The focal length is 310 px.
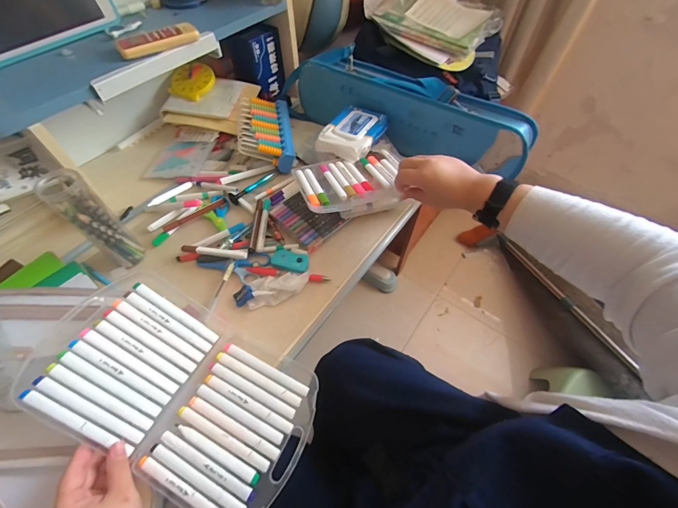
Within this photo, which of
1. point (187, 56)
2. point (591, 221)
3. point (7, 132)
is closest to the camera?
point (591, 221)

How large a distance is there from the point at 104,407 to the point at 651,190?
1.76 metres

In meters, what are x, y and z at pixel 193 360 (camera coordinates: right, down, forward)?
(-0.209, 0.153, 0.446)

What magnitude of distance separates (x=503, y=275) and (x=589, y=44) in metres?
0.78

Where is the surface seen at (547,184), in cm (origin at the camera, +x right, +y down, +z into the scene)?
(90.8, -30.4, 135.4)

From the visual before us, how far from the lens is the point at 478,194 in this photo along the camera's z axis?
0.43 meters

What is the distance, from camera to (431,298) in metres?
1.16

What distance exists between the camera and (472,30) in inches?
30.74

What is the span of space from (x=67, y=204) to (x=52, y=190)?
1.02 inches

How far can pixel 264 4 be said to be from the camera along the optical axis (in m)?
0.65

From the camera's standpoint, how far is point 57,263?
0.50 m

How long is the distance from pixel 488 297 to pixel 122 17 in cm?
126.9

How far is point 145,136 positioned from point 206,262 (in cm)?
43.6

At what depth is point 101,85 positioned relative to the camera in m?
0.48

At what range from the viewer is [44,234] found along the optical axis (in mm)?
605

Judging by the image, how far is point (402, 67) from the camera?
751mm

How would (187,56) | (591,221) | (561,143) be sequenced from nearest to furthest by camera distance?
(591,221), (187,56), (561,143)

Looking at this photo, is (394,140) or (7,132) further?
(394,140)

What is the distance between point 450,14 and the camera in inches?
30.29

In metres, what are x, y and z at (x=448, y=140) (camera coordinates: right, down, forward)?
(0.220, -0.226, 0.622)

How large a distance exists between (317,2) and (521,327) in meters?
1.14

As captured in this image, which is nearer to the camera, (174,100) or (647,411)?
(647,411)
